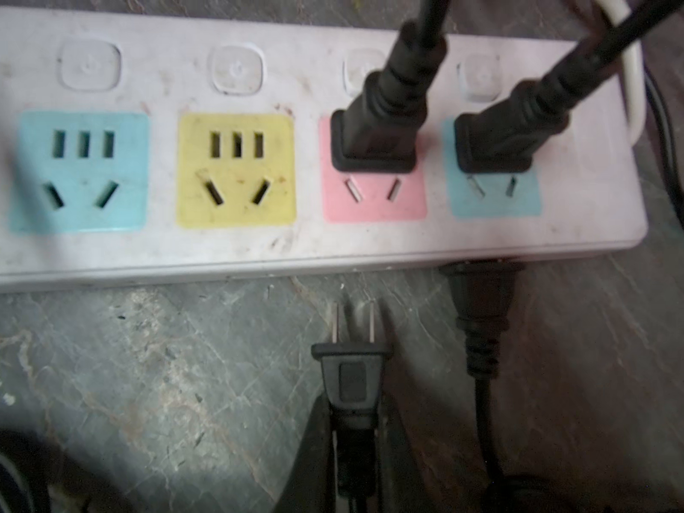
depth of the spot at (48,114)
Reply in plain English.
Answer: From where the picture was taken, the spot at (48,114) is about 3.4 inches away.
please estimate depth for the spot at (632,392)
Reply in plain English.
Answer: Relative to the camera, the spot at (632,392) sits at a depth of 4.8 inches.
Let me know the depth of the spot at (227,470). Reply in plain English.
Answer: The spot at (227,470) sits 4.2 inches from the camera.
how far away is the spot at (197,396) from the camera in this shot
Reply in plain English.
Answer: From the lens, the spot at (197,396) is about 4.3 inches away.
